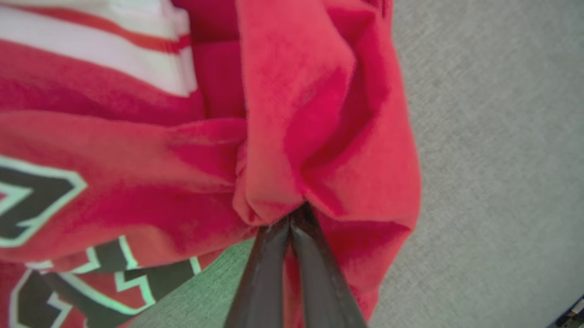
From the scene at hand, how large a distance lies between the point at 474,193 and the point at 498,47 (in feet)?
0.232

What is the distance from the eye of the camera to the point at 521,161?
0.352ft

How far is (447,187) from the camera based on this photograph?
0.351ft

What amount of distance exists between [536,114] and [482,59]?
39 mm

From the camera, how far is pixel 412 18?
0.326ft

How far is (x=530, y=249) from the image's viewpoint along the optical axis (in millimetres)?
117

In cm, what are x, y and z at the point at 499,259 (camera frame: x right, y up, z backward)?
(11.4, -5.5, -11.7)

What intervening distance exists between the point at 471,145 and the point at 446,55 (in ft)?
0.143

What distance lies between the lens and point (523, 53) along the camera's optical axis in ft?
0.330

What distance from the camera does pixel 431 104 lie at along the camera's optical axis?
10.2cm

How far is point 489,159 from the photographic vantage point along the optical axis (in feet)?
0.350

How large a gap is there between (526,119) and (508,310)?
0.366 feet

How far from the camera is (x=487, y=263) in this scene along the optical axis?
117 millimetres

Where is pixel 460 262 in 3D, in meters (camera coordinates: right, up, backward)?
(0.090, -0.055, -0.116)

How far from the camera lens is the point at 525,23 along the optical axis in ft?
0.325

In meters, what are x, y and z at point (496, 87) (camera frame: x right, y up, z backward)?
(0.097, 0.034, -0.102)

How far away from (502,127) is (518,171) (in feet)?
0.082

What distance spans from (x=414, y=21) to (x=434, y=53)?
0.017 metres
